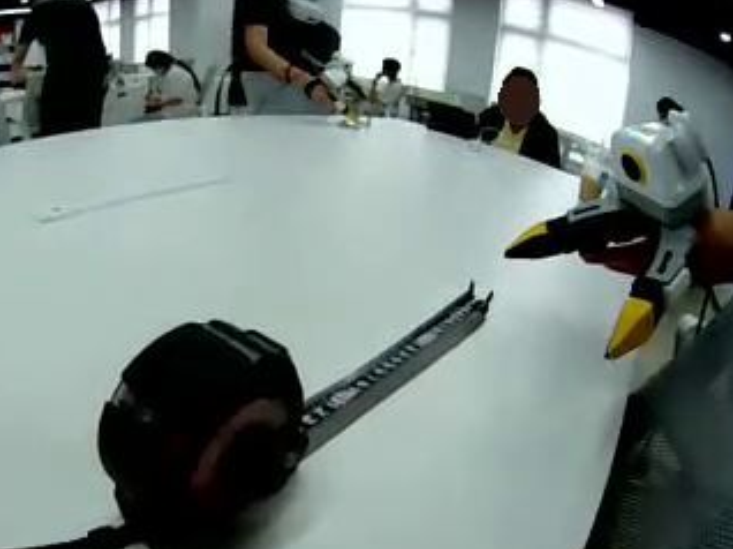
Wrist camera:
How far apart are pixel (95, 171) and the case near (201, 432) in real space, point to point?
69.7 centimeters
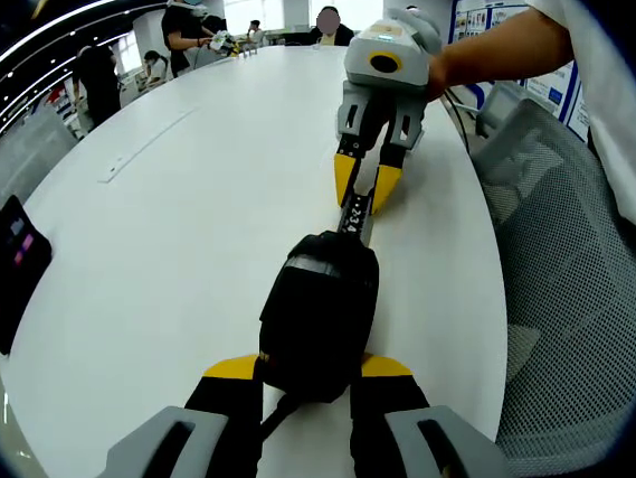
How far apart are the case near (315, 311) and pixel (314, 49) in real space, point to point?
158.5 centimeters
